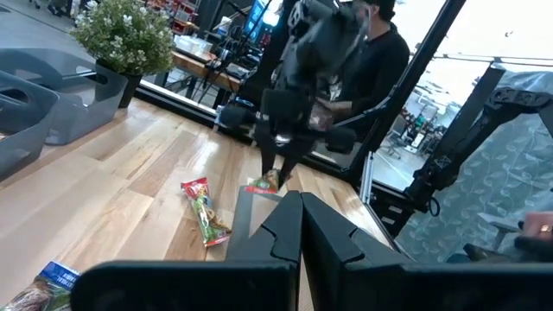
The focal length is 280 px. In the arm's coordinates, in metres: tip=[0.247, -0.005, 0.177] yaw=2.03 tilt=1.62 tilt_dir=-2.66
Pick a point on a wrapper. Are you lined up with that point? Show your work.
Wrapper: at (216, 231)
Where the gripper would land if it went straight down: below the picture
Error right in the picture ≈ -0.027 m
Error up in the picture ≈ 0.212 m
Picture right, in the arm's axes = (cos(yaw), sin(yaw)) = (cos(2.03), sin(2.03)) = (-0.443, 0.896)
Picture up, in the arm's axes = (-sin(yaw), cos(yaw)) = (-0.896, -0.443)
Move = error right * picture right + error up * picture up = -0.027 * (-0.443, 0.896) + 0.212 * (-0.896, -0.443) = (-0.178, -0.118) m
Goal = tip + move = (0.247, -0.005) + (-0.178, -0.118) = (0.069, -0.123) m
Length of the move = sqrt((-0.178)^2 + (-0.118)^2) = 0.214 m
Lined up (within 0.02 m)? 0.214 >= 0.02, so no
